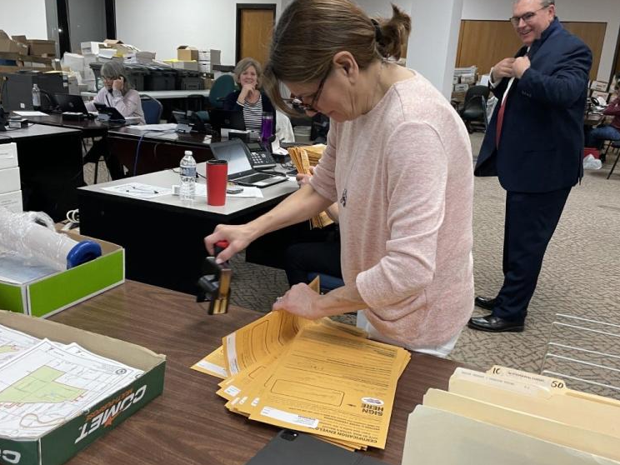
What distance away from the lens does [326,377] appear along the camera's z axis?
1.06 m

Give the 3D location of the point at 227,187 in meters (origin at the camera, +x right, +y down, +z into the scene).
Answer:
(-0.40, -0.22, 2.81)

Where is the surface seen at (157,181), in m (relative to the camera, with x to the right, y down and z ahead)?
(-0.78, -0.26, 2.92)

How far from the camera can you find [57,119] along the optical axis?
4.82 m

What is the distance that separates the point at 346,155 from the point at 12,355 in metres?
0.77

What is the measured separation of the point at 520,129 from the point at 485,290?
124 centimetres

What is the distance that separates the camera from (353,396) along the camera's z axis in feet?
3.32

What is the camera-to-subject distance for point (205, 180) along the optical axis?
9.39 ft

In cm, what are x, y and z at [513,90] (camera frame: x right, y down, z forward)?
(102, -71, 296)

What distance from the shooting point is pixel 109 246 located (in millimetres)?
1462

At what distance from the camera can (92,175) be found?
6.06m

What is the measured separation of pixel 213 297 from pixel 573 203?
6064 millimetres

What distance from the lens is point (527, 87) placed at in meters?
2.79

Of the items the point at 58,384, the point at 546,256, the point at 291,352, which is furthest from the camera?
the point at 546,256

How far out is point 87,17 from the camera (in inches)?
462

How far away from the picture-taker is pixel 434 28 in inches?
223

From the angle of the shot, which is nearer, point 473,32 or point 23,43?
point 23,43

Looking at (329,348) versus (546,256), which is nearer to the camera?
(329,348)

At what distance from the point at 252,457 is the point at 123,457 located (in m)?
0.19

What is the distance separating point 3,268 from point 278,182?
5.89ft

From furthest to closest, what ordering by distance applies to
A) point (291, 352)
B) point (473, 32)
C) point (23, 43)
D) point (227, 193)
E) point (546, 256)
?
point (473, 32)
point (23, 43)
point (546, 256)
point (227, 193)
point (291, 352)

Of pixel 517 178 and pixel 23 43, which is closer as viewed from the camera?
pixel 517 178

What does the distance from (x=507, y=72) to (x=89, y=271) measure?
234cm
